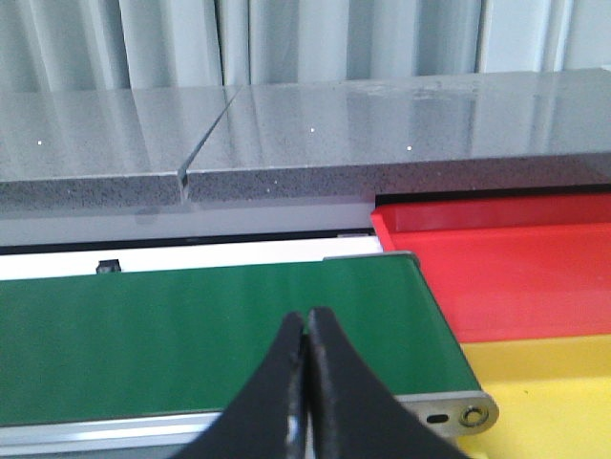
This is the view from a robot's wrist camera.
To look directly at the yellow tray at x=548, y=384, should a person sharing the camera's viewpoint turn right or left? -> right
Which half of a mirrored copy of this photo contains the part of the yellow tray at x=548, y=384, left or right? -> left
